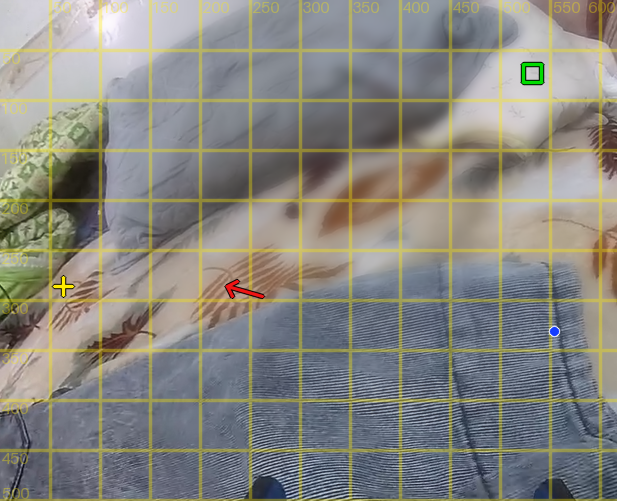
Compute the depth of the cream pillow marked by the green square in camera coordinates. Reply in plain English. From where the picture was taken, the cream pillow marked by the green square is about 0.439 metres away.
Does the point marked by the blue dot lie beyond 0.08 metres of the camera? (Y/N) Y
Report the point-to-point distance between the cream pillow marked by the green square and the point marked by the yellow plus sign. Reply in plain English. The vector from the cream pillow marked by the green square to the point marked by the yellow plus sign has a length of 0.791 metres.
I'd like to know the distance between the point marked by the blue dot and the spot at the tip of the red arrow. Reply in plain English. The distance from the point marked by the blue dot to the spot at the tip of the red arrow is 0.318 metres.
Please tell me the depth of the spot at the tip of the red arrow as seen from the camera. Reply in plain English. The distance from the camera to the spot at the tip of the red arrow is 0.427 metres.
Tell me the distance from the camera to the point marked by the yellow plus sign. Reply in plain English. The scene depth at the point marked by the yellow plus sign is 0.714 metres.
